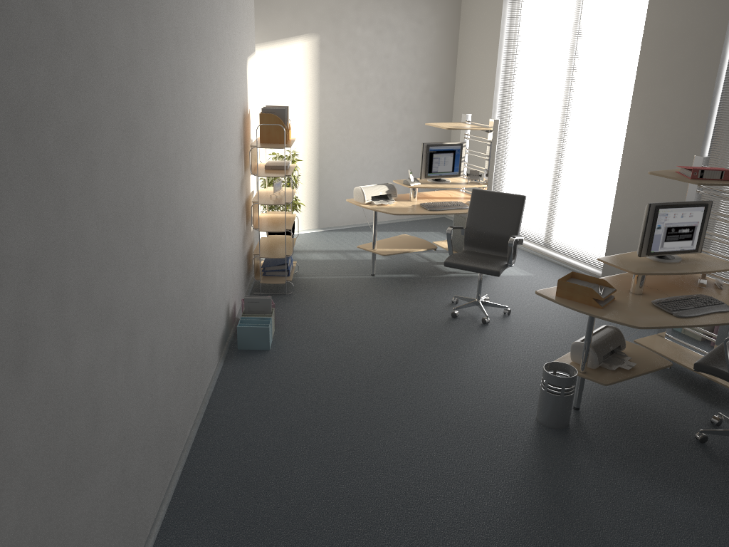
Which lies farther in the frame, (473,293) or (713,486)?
(473,293)

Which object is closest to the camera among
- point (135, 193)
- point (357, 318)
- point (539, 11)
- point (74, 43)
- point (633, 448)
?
point (74, 43)

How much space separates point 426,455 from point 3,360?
2.55 m

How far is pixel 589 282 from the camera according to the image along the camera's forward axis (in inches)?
165

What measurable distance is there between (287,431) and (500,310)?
264 cm

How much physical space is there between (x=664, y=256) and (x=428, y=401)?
6.43 feet

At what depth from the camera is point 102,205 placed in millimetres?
2325

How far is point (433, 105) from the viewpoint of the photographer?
8222 mm

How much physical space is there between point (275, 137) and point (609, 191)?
3.48 m

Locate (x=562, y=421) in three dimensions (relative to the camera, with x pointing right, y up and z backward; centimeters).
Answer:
(124, -93, -397)

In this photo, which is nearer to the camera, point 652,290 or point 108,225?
point 108,225

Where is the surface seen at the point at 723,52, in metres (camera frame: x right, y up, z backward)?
(2.93, 1.80, -5.15)

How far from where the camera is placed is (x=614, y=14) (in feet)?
19.9

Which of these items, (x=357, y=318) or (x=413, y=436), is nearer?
(x=413, y=436)

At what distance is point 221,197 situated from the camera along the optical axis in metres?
4.59

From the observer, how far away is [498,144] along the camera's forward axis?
7.78m

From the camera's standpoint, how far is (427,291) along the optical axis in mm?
6135

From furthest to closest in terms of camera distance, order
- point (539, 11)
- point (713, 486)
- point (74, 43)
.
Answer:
point (539, 11) > point (713, 486) > point (74, 43)

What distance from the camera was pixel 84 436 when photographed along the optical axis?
7.23ft

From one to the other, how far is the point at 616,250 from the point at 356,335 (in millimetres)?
2952

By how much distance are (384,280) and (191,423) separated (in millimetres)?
2979

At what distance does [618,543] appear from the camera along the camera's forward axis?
307 cm

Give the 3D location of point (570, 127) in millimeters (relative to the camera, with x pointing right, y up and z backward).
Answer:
(2250, 1589, -6892)
